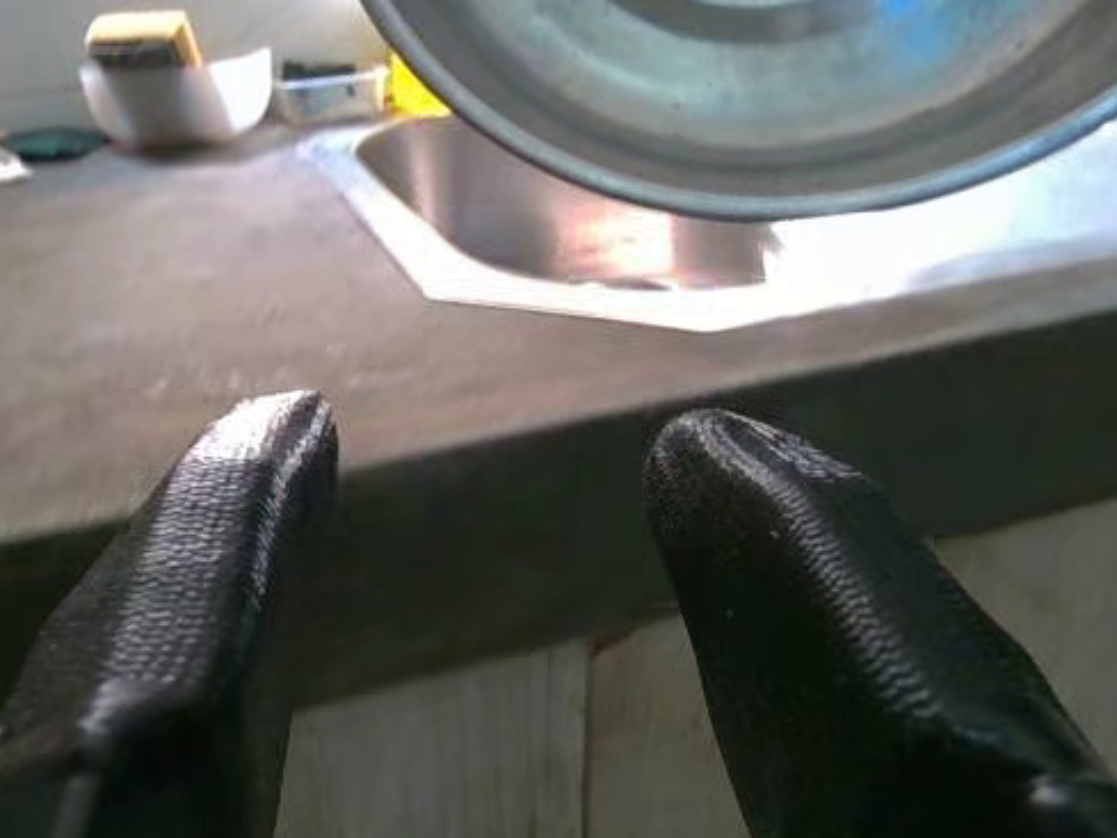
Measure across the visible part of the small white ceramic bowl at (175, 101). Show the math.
Actual size ~ 12.0 cm
Opposite edges: (87, 107), (269, 95)
Size in pixels = sqrt((269 - 87)**2 + (107 - 95)**2) = 182 px
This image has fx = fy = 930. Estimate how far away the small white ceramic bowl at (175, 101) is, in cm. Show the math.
Distance = focal length * actual size / size in pixels = 930 * 12.0 / 182 = 61.3 cm
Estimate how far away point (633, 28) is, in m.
0.171
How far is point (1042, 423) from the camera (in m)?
0.283
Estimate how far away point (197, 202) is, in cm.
44.9
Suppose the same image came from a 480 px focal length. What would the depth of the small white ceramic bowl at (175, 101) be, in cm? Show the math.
Distance = focal length * actual size / size in pixels = 480 * 12.0 / 182 = 31.6 cm
